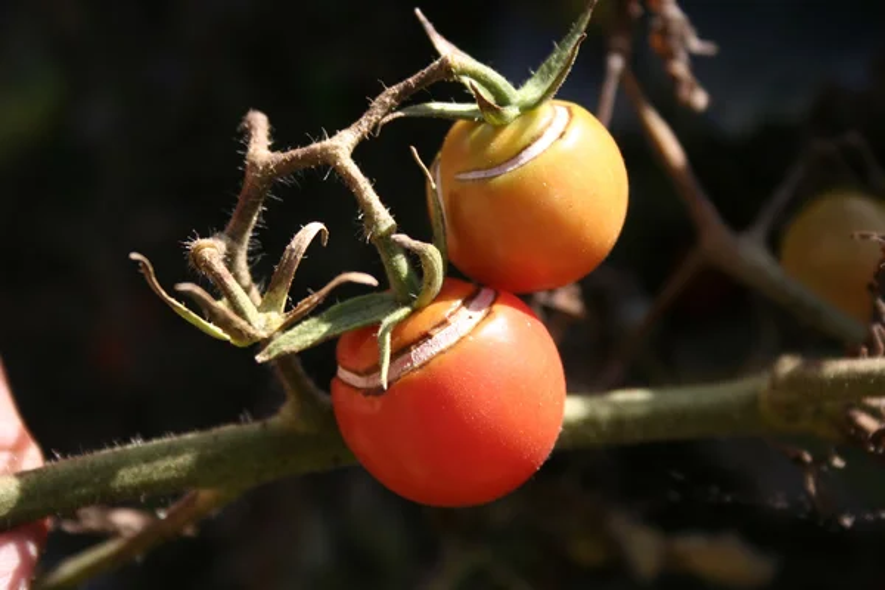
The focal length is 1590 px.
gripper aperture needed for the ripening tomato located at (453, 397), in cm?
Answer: About 2.7 centimetres
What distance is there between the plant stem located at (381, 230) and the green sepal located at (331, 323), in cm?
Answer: About 1.3 centimetres
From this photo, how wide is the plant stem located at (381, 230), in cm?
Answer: About 0.4 centimetres
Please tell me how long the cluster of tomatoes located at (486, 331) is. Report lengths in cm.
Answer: About 5.1 centimetres
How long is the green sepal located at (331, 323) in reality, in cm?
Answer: About 1.8 centimetres
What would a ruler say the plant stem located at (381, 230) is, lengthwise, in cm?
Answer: About 1.8 centimetres
